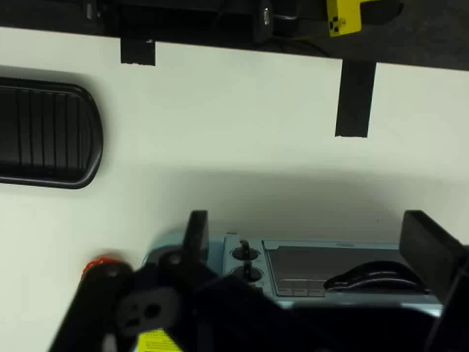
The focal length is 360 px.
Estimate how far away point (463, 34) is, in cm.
123.6
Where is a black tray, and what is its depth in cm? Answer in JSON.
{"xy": [11, 130], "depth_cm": 53.1}
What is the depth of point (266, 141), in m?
0.546
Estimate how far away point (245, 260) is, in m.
0.473
